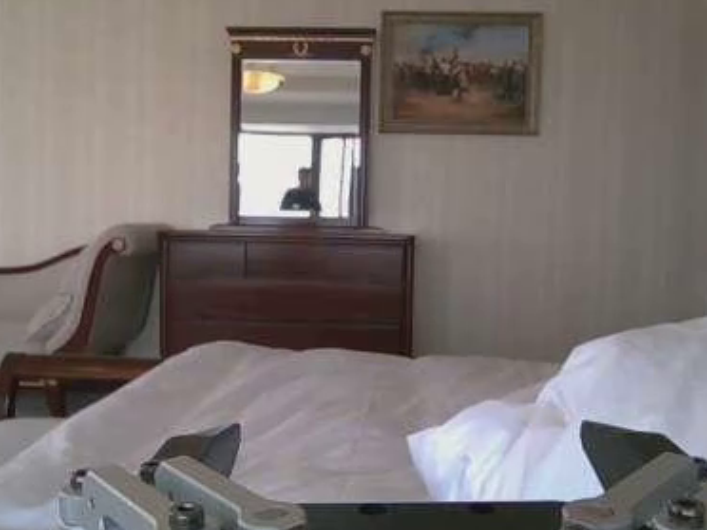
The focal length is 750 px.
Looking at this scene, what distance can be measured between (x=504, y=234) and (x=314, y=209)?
930 millimetres

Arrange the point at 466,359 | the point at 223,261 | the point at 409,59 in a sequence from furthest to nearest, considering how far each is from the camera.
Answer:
the point at 409,59
the point at 223,261
the point at 466,359

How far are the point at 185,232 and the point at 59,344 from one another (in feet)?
2.249

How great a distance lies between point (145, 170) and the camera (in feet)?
12.104

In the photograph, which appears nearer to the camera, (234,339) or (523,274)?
(234,339)

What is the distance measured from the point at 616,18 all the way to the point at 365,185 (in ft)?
4.727

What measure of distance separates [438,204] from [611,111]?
3.092ft

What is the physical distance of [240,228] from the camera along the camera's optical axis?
331.2 cm

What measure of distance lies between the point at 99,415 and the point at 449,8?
2937mm

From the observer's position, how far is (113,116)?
12.073 feet

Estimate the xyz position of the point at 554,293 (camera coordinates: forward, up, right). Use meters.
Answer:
(3.644, -0.139, 0.980)

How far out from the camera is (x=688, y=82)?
3.553m

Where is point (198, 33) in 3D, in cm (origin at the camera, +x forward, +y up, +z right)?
(364.1, 112.0, -74.5)

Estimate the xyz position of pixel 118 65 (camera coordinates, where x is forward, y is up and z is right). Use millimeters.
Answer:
(3663, 968, -1135)

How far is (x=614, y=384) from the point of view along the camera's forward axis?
53.2cm

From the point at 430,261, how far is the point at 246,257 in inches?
36.65

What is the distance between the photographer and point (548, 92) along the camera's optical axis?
3589mm

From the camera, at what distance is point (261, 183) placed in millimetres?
3650

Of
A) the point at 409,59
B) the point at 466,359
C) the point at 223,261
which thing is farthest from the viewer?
the point at 409,59

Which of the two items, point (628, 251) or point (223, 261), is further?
point (628, 251)

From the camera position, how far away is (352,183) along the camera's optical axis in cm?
363.3

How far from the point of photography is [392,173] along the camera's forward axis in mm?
3646

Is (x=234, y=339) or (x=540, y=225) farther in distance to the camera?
(x=540, y=225)
